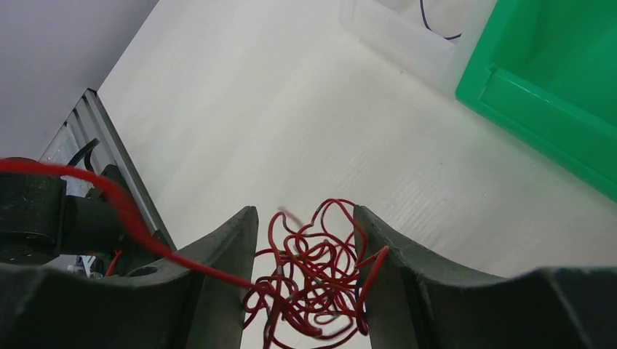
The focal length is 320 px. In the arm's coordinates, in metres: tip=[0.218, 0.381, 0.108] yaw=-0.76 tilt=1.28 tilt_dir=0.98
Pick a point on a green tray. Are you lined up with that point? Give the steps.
Green tray: pixel (554, 78)
Going straight down, the gripper lands at: (370, 238)
Gap right in the image ≈ 0.130 m
Gap up in the image ≈ 0.090 m
Image right, in the arm's axes = (cos(yaw), sin(yaw)) = (cos(-0.76), sin(-0.76)) = (0.725, -0.689)
Image up, in the arm's axes = (-sin(yaw), cos(yaw)) = (0.689, 0.725)
Move = gap right × image right + gap up × image up = 0.130 × (0.725, -0.689) + 0.090 × (0.689, 0.725) = (0.156, -0.024) m
Goal = tip + move = (0.218, 0.381) + (0.156, -0.024) = (0.374, 0.357) m
Length of the move = √(0.156² + (-0.024)²) = 0.158 m
Lined up (within 0.02 m)? 0.158 ≥ 0.02, so no
